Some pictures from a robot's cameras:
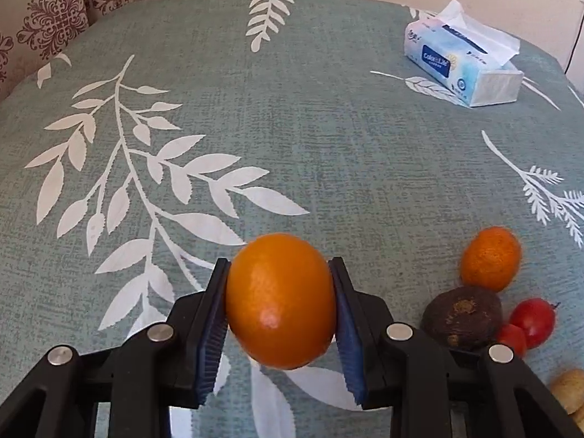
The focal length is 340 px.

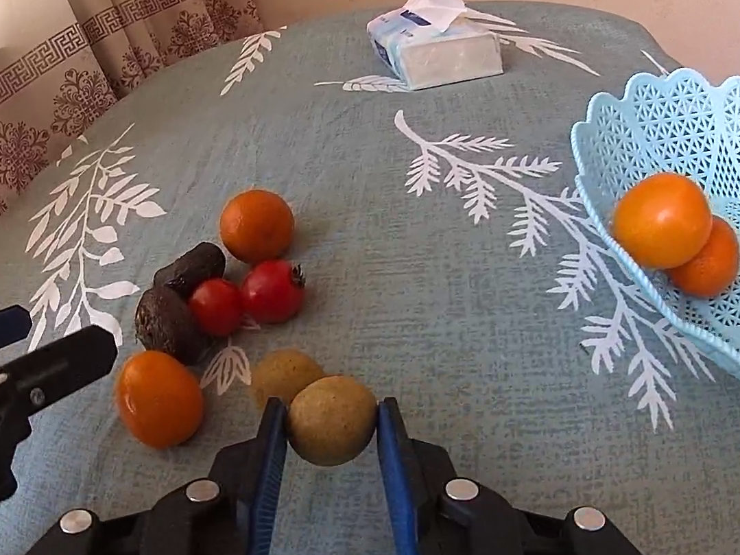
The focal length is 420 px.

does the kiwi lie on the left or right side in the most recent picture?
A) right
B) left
B
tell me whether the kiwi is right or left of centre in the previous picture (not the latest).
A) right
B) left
A
